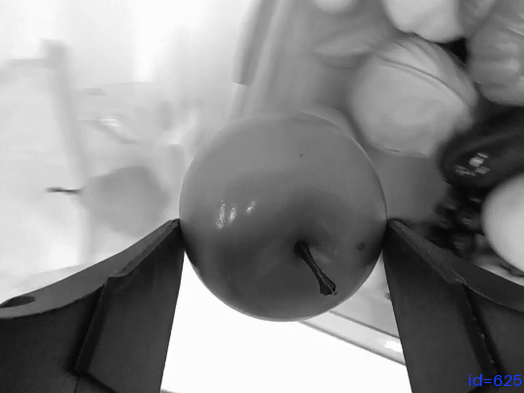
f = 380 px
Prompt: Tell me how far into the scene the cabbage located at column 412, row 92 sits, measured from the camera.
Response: 27.9cm.

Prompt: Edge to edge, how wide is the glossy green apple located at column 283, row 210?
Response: 6.9cm.

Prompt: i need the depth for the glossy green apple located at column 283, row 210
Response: 11.2cm.

